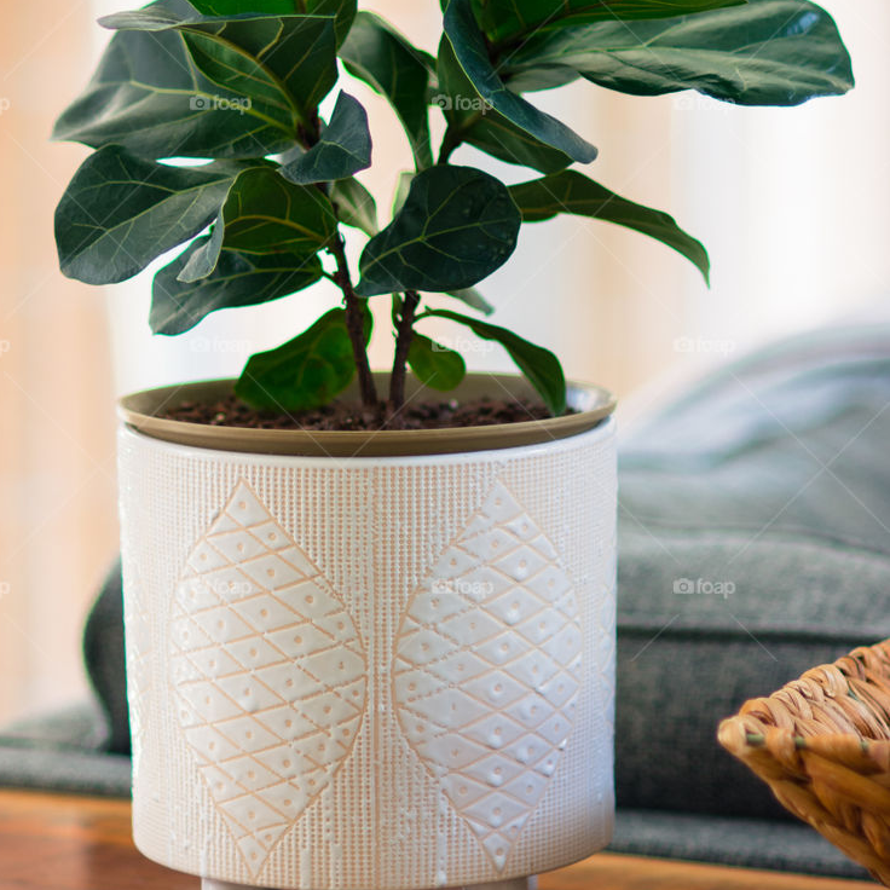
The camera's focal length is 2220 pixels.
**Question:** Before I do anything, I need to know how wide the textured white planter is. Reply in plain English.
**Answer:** The real-world width of the textured white planter is close to 177 millimetres.

